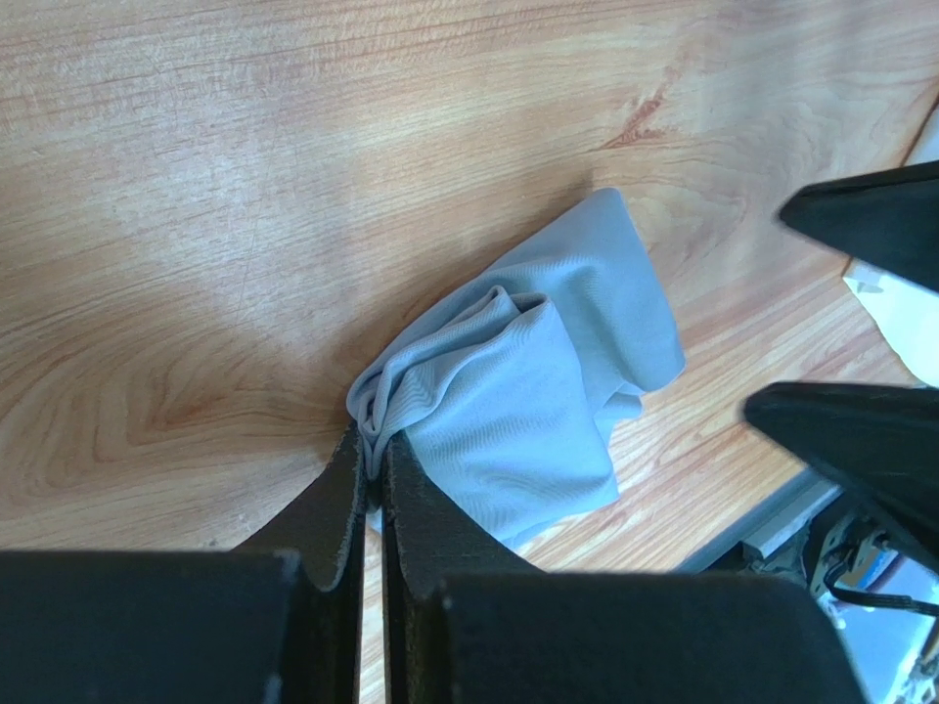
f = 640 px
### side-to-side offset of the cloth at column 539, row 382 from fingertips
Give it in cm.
Right by 3.8 centimetres

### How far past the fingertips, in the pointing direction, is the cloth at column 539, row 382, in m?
0.011 metres

